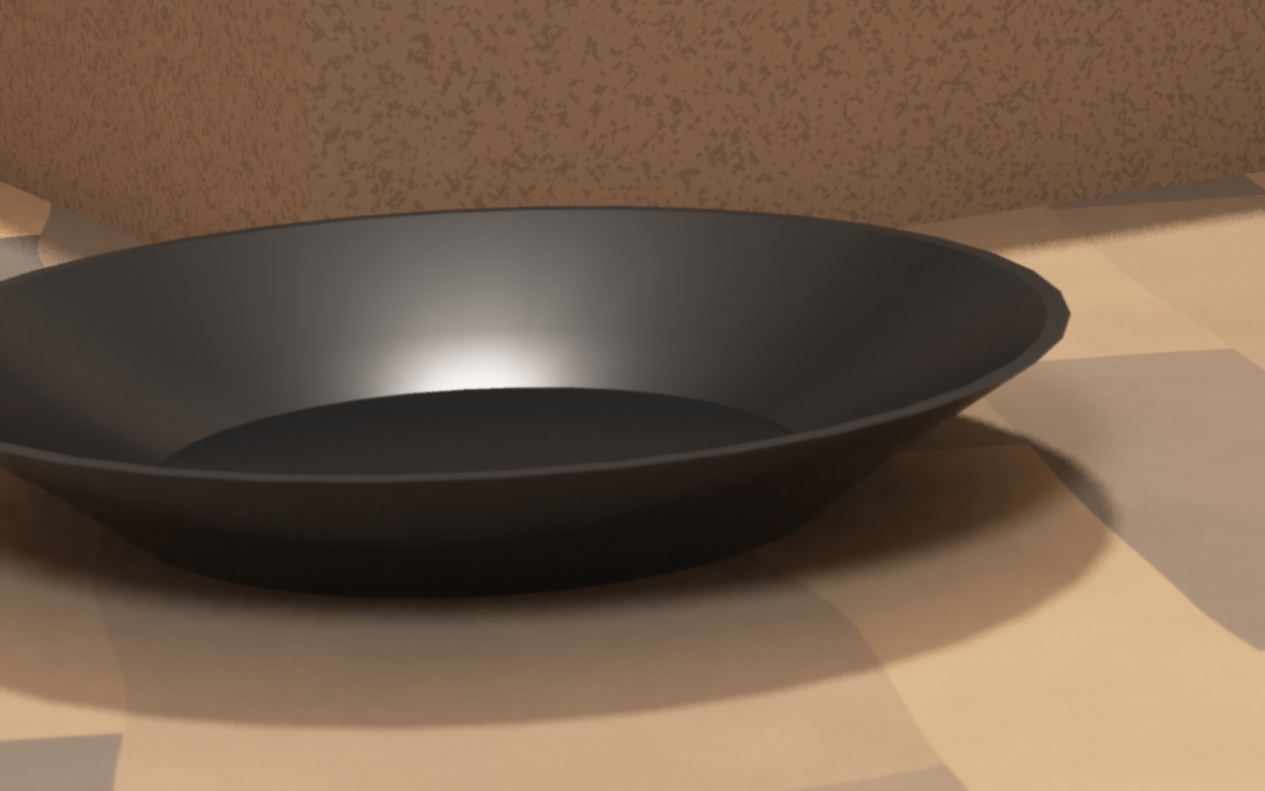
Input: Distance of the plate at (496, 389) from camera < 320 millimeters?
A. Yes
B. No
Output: B. No
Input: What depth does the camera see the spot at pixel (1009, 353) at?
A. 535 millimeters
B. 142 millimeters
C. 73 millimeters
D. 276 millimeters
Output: A. 535 millimeters
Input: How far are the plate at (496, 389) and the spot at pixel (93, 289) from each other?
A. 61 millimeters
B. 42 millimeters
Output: A. 61 millimeters
